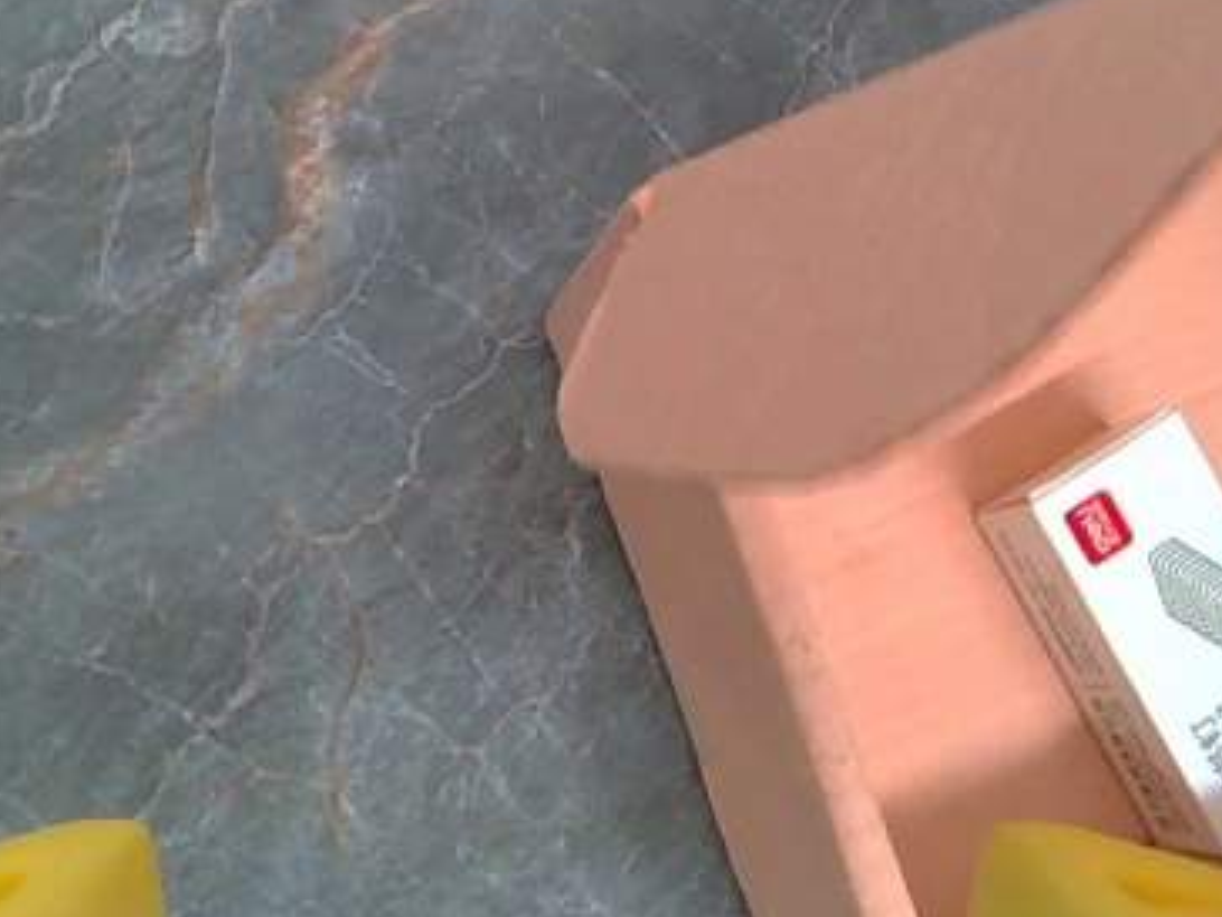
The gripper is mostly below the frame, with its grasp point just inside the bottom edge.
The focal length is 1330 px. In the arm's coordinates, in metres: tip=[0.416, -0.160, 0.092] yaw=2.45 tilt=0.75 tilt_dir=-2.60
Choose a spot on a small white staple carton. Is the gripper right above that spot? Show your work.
Small white staple carton: pixel (1180, 626)
Where the gripper would land: (388, 814)
Error right in the image ≈ 0.106 m
Error up in the image ≈ 0.022 m
Image right, in the arm's axes = (cos(yaw), sin(yaw)) = (cos(2.45), sin(2.45)) = (-0.770, 0.638)
Image up, in the arm's axes = (-sin(yaw), cos(yaw)) = (-0.638, -0.770)
Move = error right × image right + error up × image up = 0.106 × (-0.770, 0.638) + 0.022 × (-0.638, -0.770) = (-0.096, 0.051) m
New position = tip + move = (0.416, -0.160) + (-0.096, 0.051) = (0.320, -0.109) m
Distance to move = √((-0.096)² + 0.051²) = 0.109 m
Lined up (within 0.02 m)? 0.109 ≥ 0.02, so no
